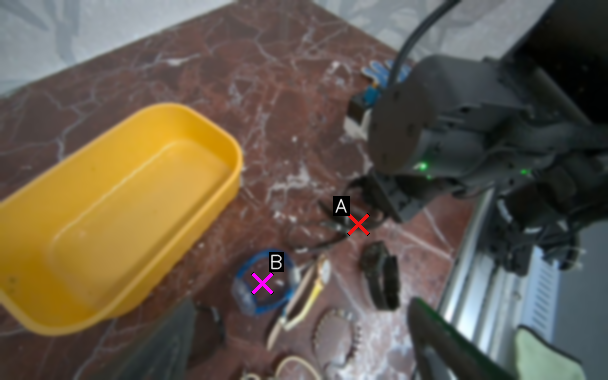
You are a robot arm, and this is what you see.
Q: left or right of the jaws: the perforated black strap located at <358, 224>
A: right
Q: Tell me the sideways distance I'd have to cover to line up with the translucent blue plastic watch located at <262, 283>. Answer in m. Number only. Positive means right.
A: -0.051
